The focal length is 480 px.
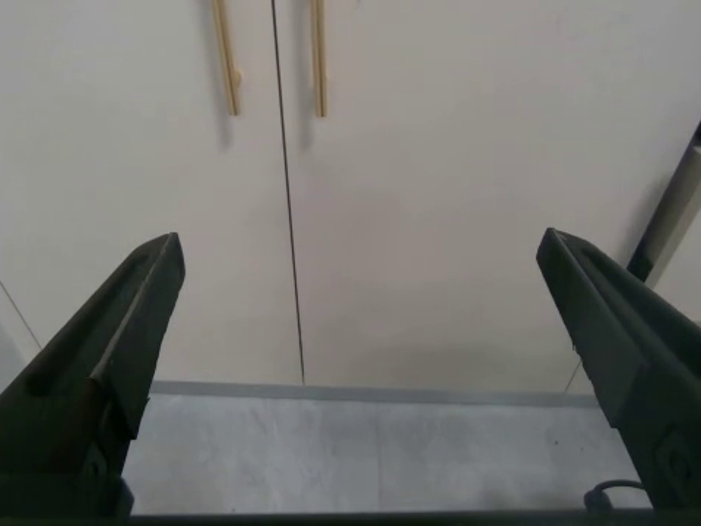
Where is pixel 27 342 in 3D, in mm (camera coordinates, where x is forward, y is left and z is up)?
(642, 452, -111)

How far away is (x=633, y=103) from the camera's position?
454 mm

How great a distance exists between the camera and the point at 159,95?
43.4 cm

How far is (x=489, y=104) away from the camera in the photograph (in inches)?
17.75

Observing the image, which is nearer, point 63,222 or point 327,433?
point 63,222

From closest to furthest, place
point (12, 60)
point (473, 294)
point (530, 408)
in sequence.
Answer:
point (12, 60), point (473, 294), point (530, 408)

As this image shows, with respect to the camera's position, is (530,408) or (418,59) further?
(530,408)

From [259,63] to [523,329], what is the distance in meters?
0.467

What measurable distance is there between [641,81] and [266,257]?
412 millimetres

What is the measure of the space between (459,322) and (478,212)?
174 mm

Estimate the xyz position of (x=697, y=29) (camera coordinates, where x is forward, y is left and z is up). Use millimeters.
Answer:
(414, -288, 194)

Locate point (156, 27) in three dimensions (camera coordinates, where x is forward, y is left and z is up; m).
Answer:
(0.396, 0.163, 0.198)

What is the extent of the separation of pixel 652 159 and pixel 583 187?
66 millimetres

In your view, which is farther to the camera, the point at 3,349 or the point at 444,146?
the point at 3,349

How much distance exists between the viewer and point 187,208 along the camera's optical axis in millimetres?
515

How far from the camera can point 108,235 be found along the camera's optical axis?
534 mm

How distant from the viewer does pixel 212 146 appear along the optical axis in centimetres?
47.0

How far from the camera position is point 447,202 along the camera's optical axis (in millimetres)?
520

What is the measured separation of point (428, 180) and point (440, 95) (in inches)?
3.49

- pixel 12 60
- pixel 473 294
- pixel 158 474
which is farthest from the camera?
pixel 158 474

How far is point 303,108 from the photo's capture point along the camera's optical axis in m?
0.449

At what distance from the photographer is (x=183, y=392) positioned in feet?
2.662

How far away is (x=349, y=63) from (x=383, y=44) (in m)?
0.032
